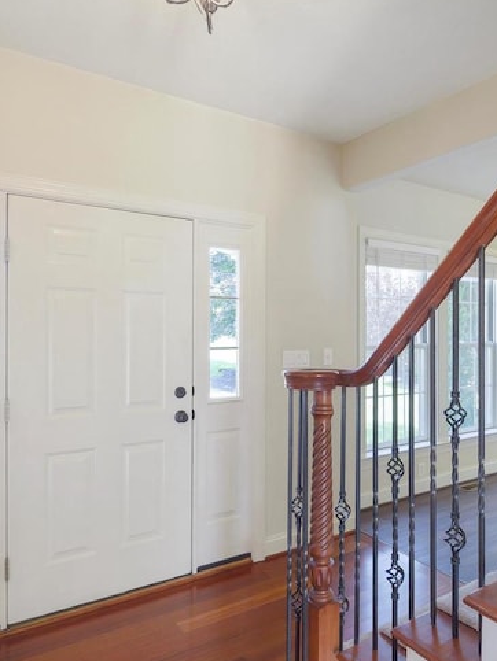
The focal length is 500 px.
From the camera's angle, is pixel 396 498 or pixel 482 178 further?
pixel 482 178

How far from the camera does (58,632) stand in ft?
7.79

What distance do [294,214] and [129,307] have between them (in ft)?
4.11

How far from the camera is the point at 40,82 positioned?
8.07 ft

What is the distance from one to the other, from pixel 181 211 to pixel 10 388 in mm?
1259

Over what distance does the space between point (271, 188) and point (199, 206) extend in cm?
53

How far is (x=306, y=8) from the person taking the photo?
2015 millimetres

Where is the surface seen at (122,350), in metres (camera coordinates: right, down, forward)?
(-0.65, 0.11, 2.67)

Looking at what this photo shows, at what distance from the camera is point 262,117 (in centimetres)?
301

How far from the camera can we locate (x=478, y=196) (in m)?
4.53

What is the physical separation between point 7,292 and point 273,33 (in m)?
1.68

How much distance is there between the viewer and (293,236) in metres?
3.23

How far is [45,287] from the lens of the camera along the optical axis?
97.4 inches

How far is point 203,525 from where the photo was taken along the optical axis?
2884 mm

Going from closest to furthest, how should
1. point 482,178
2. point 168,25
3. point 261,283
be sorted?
point 168,25
point 261,283
point 482,178

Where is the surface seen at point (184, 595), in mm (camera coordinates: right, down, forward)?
(-328, 1413, 2655)

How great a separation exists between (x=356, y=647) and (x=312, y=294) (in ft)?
7.08

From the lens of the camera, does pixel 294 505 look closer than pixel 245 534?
Yes

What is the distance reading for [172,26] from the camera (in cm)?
216

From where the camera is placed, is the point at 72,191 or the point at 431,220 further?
the point at 431,220

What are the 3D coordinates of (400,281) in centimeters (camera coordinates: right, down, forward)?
(130, -41, 412)

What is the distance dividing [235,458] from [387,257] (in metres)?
2.11

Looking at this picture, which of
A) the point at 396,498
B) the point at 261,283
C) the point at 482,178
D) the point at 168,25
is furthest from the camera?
the point at 482,178
